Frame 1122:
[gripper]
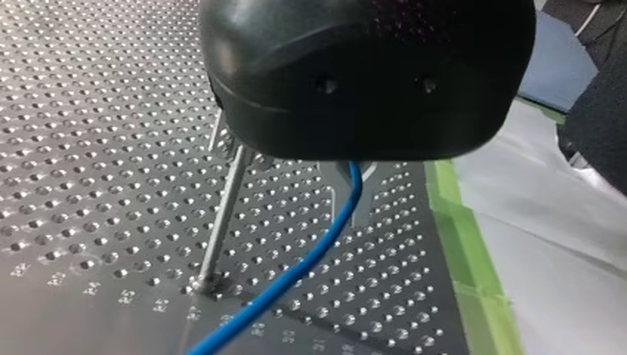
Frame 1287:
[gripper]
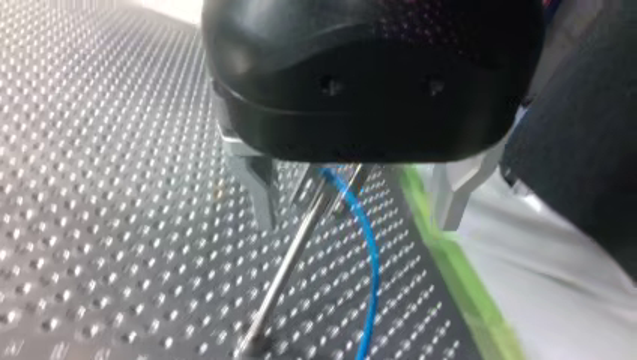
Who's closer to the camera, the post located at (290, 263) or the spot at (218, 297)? The post located at (290, 263).
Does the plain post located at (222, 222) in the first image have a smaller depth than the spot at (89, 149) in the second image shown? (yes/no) Yes.
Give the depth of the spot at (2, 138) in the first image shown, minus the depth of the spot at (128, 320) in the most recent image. 6.5 cm.
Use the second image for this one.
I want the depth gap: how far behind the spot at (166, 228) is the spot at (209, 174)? 8.4 cm.
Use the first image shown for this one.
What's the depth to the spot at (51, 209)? 29.5 cm.
